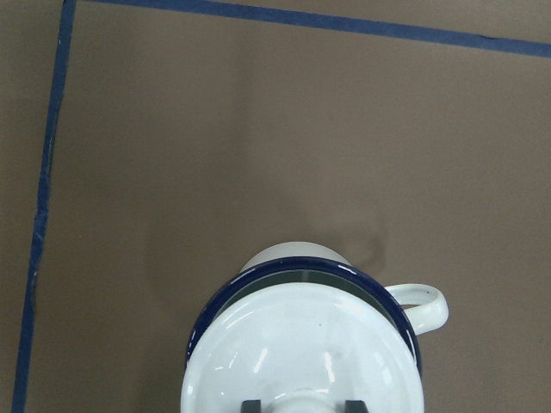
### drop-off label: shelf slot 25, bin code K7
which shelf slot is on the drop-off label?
Slot 25

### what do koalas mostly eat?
Eucalyptus leaves

### Any idea how far the lid located at column 293, row 353 is from the point at column 439, row 397?
187 millimeters.

### Depth of the lid located at column 293, row 353 from the viewer?
155 millimeters.

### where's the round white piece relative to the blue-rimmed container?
It's over the top of the blue-rimmed container.

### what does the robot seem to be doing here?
It seems to be placing a white round piece onto a white container with a dark blue rim, or lifting it off.

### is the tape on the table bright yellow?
No, the tape is blue.

### What's the depth of the point at column 37, row 70 in this frame?
291 millimeters.

